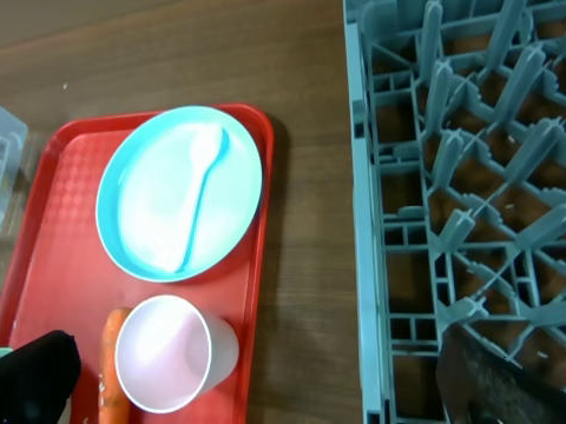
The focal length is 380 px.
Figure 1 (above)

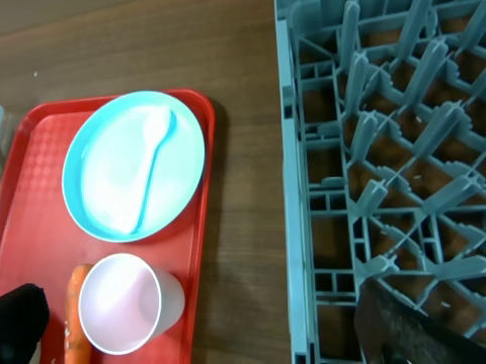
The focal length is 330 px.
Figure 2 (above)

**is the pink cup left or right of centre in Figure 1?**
left

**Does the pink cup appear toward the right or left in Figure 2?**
left

